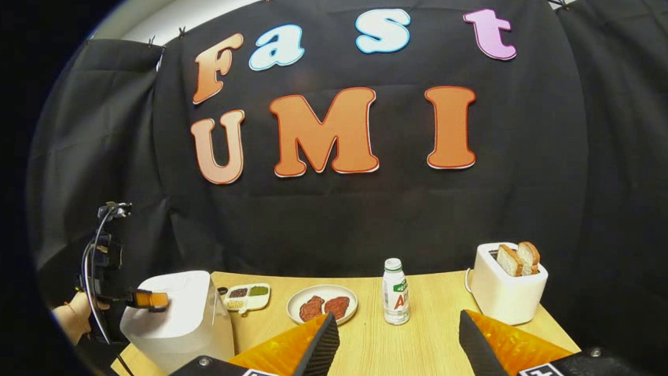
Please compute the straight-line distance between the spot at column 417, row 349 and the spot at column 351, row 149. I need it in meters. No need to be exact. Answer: 0.66 meters.
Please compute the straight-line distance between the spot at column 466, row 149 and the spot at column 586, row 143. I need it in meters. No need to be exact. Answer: 0.51 meters.
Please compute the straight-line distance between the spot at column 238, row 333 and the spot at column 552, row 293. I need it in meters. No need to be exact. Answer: 1.17 meters.
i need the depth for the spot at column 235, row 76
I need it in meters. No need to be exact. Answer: 0.84 meters.
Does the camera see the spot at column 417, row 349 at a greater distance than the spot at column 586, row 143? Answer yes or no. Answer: No.
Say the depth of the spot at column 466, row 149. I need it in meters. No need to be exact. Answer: 0.70 meters.
